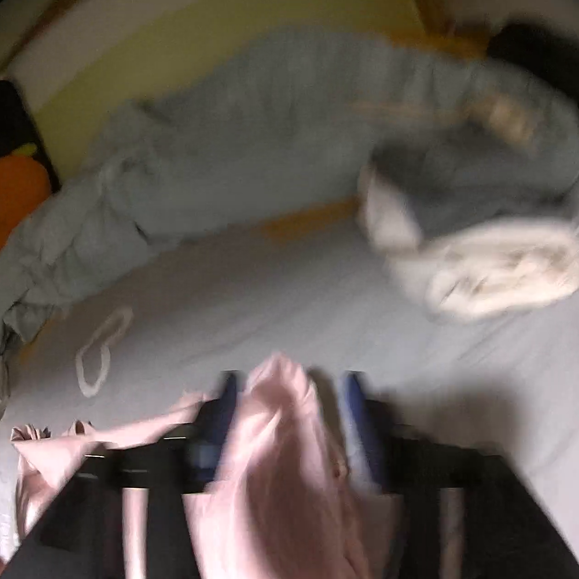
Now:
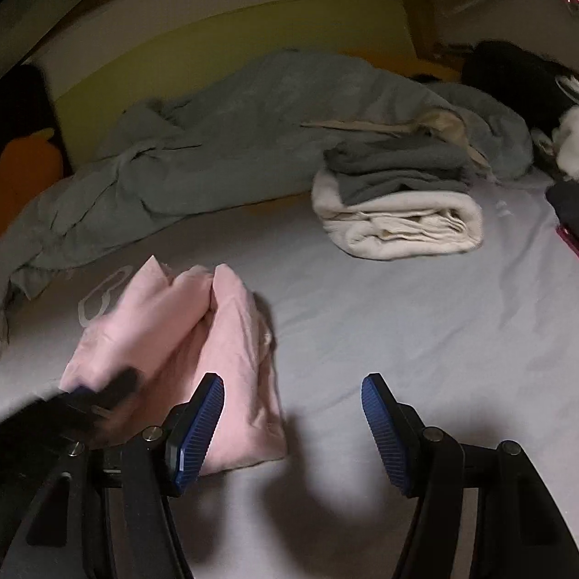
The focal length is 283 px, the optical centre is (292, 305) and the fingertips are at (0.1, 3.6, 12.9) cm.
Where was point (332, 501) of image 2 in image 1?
out of view
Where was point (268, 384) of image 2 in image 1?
[353, 537]
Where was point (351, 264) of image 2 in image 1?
[432, 329]
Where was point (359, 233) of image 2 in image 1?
[445, 283]
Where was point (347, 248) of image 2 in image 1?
[428, 306]
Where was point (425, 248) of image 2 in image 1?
[520, 302]
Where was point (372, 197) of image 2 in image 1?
[462, 226]
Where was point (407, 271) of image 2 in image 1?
[503, 342]
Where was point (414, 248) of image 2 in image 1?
[509, 304]
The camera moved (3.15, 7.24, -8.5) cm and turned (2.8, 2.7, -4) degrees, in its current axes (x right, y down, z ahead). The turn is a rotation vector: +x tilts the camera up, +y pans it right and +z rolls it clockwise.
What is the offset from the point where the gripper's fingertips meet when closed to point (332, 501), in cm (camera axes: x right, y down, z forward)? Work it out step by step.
Match in image 1: out of view, so can't triangulate
Depth by eye ≈ 12.9 cm
Right of the camera ≈ 2.2 cm
Down from the camera ≈ 10.9 cm
From the fingertips = (right, down, depth) − fingertips = (2.2, 10.9, 12.9) − (0.1, 3.6, 12.9) = (2.1, 7.3, 0.0) cm
Would the fingertips close on that exact spot? no
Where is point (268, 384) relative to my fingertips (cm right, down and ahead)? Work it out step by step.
Match in image 1: (353, 537)
Lens distortion: too large to triangulate
Depth by eye ≈ 19.4 cm
Right of the camera = (x − centre x) × depth ÷ focal length = (268 − 292) × 19.4 ÷ 283 = -1.6 cm
Down from the camera = (y − centre y) × depth ÷ focal length = (384 − 305) × 19.4 ÷ 283 = 5.4 cm
From the fingertips = (right, down, depth) − fingertips = (-1.6, 5.4, 19.4) − (0.1, 3.6, 12.9) = (-1.7, 1.8, 6.5) cm
Would the fingertips close on that exact spot? no
